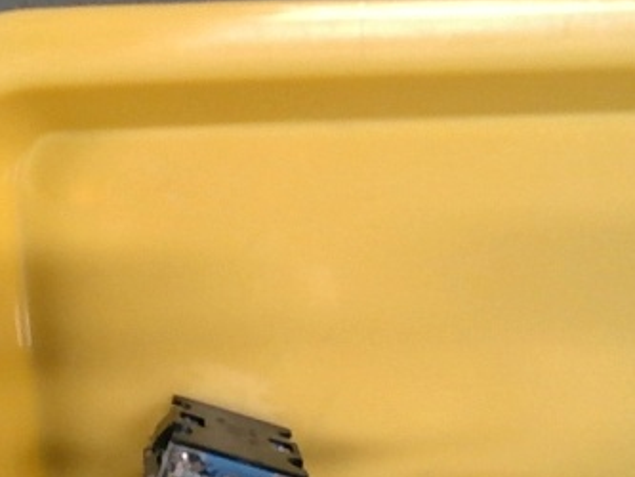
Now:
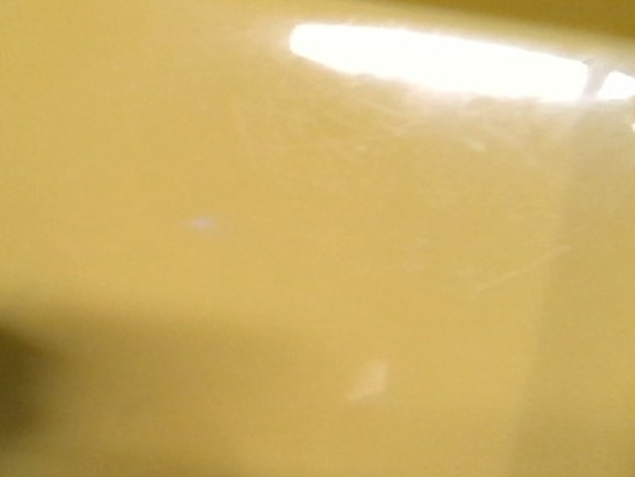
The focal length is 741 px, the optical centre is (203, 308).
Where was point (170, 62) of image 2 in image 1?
[431, 188]
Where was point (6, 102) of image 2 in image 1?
[295, 249]
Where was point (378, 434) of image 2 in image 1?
[633, 452]
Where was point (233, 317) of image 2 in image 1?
[505, 385]
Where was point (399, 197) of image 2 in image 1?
out of view
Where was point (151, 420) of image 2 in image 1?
out of view
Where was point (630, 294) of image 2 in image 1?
out of view
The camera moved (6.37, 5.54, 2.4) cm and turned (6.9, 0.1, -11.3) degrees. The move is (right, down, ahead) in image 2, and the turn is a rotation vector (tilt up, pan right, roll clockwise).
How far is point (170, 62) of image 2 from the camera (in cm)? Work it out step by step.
Same point in image 1: (431, 188)
Lens distortion: small
Corrected for the turn = (431, 188) rotated by (-6.9, -0.1, 11.3) degrees = (438, 324)
Parallax in x = 438 − 170 = 268 px
Pixels from centre = 438 − 203 = 235 px
Depth = (focal length × move right − pixels from centre × move ahead) ÷ parallax = (741 × 6.37 − 235 × 2.4) ÷ 268 = (4720.17 − 564) ÷ 268 = 4156.17 ÷ 268 = 15.5 cm
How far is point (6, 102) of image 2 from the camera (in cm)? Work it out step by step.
Same point in image 1: (295, 249)
Lens distortion: small
Corrected for the turn = (295, 249) rotated by (-6.9, -0.1, 11.3) degrees = (295, 357)
Parallax in x = 295 − 6 = 289 px
Pixels from centre = 295 − 203 = 92 px
Depth = (focal length × move right − pixels from centre × move ahead) ÷ parallax = (741 × 6.37 − 92 × 2.4) ÷ 289 = (4720.17 − 220.8) ÷ 289 = 4499.37 ÷ 289 = 15.6 cm
